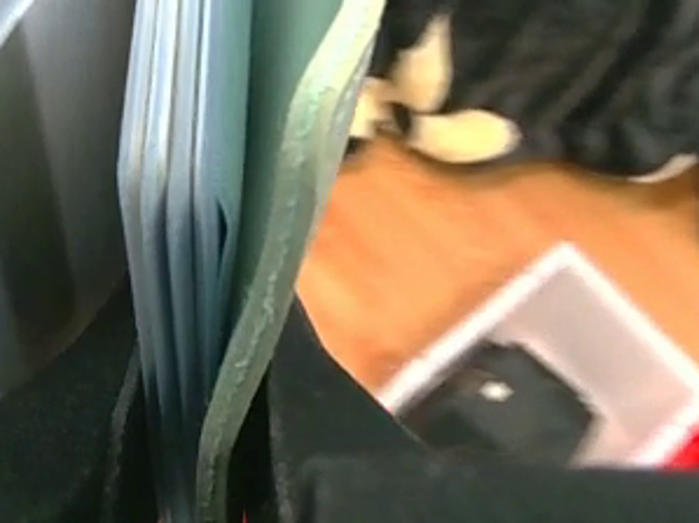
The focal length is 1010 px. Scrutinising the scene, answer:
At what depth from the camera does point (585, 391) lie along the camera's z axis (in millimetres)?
641

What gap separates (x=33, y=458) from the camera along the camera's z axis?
3.06 inches

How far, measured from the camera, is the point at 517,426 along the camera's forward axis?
599 mm

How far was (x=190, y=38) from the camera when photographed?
0.088 metres

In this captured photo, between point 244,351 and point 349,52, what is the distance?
1.07 inches

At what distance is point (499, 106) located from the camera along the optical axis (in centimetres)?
66.1

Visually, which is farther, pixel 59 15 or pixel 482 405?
pixel 482 405

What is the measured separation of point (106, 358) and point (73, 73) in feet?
0.098

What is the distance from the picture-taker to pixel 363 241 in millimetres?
659

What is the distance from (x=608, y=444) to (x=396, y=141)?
0.786 feet

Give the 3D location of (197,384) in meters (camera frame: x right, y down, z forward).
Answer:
(-0.015, 0.012, 0.098)

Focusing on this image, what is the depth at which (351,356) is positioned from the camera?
618 mm

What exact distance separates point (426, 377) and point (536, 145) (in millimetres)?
223

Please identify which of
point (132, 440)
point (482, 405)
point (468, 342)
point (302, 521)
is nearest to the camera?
point (302, 521)

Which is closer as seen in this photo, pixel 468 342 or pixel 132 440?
pixel 132 440

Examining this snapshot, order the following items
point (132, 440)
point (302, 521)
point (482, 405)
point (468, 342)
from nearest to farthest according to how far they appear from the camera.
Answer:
1. point (302, 521)
2. point (132, 440)
3. point (468, 342)
4. point (482, 405)

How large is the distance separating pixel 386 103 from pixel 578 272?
16.6 cm

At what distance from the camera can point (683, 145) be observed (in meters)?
0.696

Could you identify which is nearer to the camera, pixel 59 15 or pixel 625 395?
pixel 59 15

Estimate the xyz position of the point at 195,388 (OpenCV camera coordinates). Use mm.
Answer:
(-15, 12, 98)

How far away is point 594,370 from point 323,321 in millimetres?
165

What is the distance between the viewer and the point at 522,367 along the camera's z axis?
62.5cm

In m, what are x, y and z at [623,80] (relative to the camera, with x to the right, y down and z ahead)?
(0.176, -0.119, 0.665)
